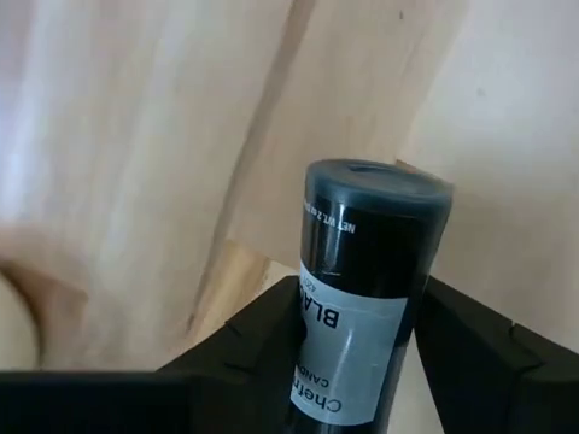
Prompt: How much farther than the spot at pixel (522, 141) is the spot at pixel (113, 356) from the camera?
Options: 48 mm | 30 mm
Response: 48 mm

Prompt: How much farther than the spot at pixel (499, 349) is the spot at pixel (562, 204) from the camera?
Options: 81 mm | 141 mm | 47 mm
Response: 47 mm

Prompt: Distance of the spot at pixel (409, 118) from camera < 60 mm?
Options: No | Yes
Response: No

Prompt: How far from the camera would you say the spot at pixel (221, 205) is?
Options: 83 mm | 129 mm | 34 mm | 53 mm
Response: 129 mm

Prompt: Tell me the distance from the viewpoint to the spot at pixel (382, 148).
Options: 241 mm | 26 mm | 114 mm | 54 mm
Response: 114 mm

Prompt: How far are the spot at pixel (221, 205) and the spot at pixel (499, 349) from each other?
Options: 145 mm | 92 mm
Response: 92 mm

